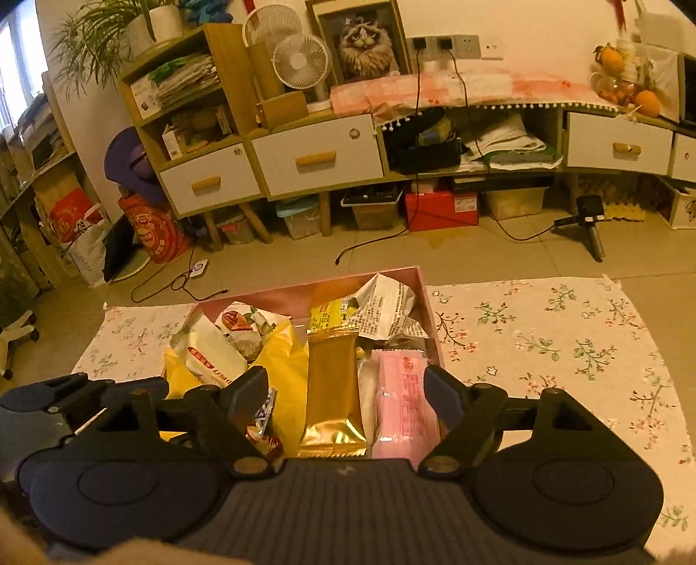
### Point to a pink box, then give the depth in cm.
x=424, y=296, 27.6 cm

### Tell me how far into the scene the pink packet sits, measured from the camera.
19.0 cm

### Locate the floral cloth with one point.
x=544, y=348

